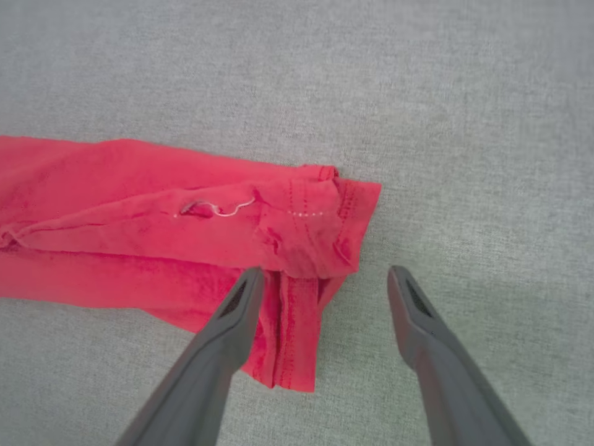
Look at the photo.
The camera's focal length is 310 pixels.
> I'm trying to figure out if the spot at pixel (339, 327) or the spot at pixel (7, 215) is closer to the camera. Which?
The spot at pixel (339, 327)
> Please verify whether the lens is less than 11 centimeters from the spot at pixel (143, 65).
No
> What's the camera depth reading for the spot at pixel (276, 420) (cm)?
16.5 centimeters
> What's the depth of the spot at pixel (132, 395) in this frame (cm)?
19.0 centimeters
